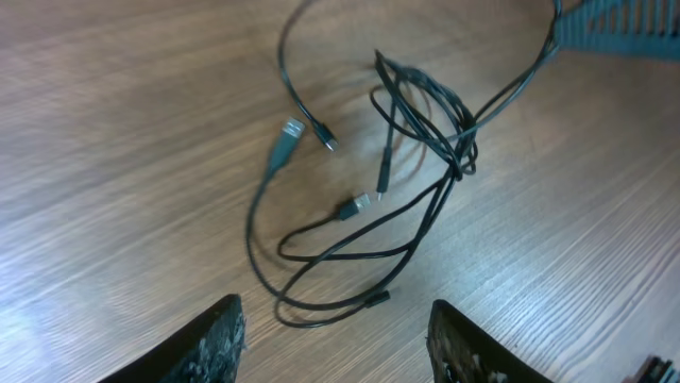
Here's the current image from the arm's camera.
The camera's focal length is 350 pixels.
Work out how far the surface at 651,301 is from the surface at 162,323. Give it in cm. 63.6 centimeters
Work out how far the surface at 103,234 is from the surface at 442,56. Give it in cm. 34.1 centimeters
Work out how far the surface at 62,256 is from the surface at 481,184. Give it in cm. 36.6 centimeters
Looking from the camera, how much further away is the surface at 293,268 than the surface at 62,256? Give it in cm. 6.2 centimeters
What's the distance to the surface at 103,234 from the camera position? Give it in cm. 22.5 centimeters
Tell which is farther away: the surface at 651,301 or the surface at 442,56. The surface at 651,301
